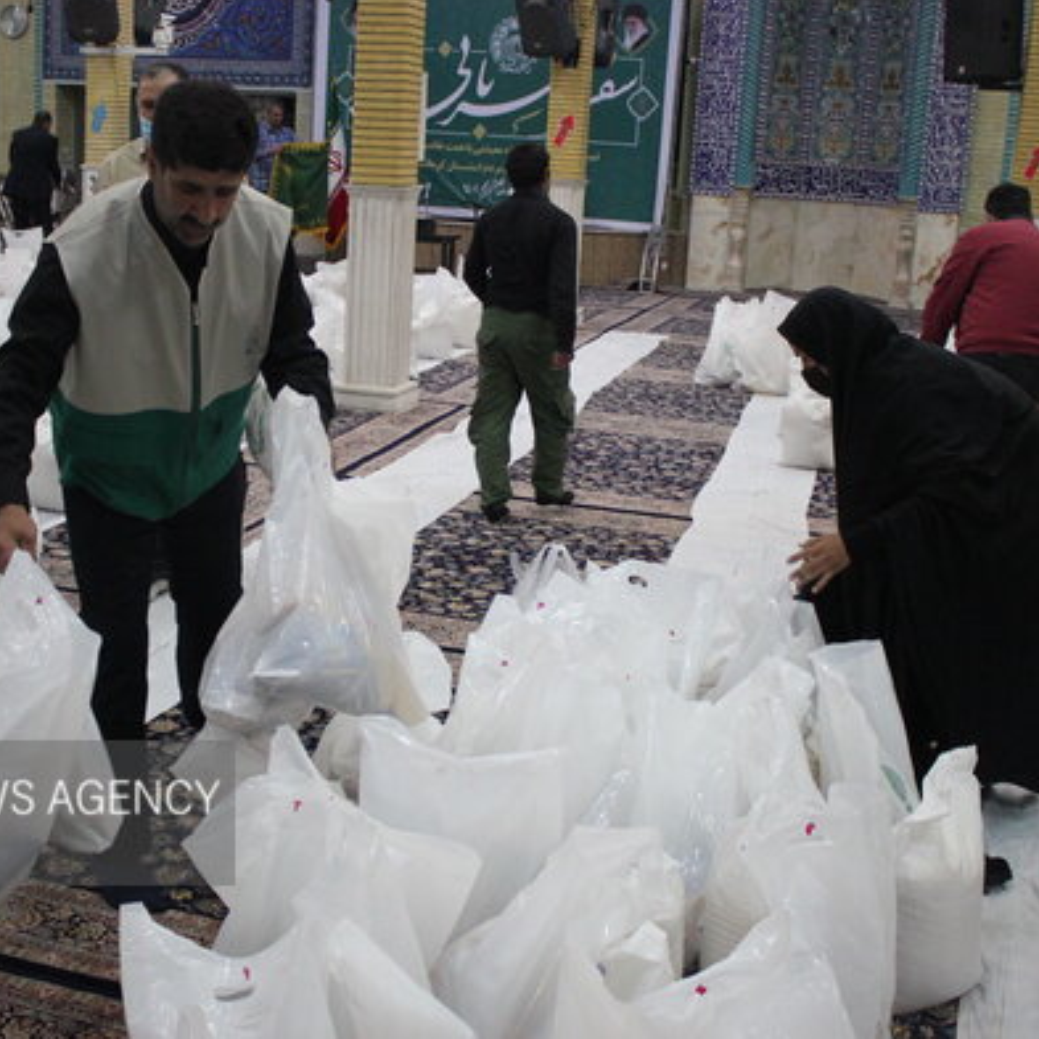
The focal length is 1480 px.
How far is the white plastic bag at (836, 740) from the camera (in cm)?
257.8
